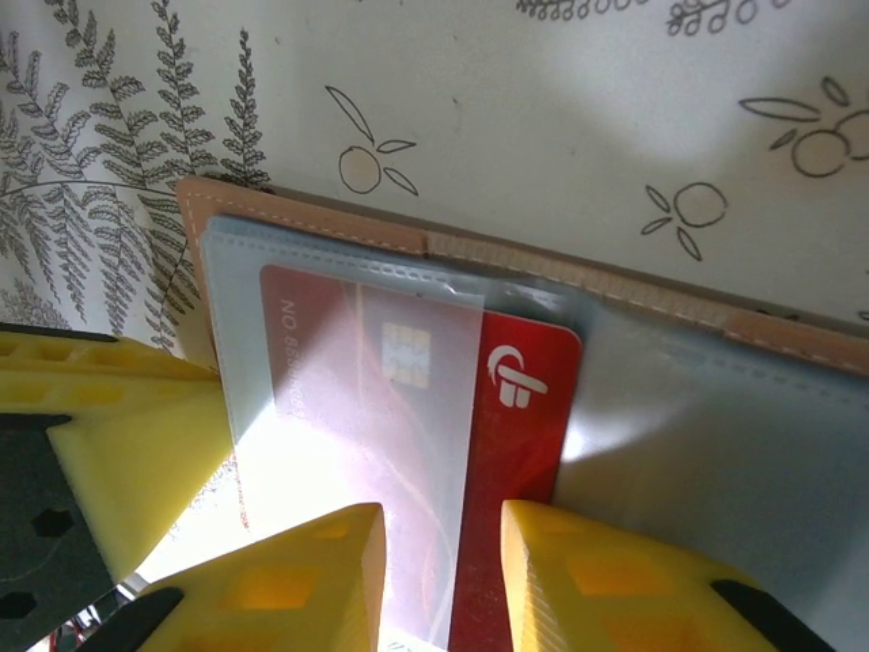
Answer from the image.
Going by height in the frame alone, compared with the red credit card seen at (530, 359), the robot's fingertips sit lower.
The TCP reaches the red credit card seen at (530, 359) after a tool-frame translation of 1.3 cm right, 3.3 cm up and 0.1 cm forward.
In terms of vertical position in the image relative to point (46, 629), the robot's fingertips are further up.
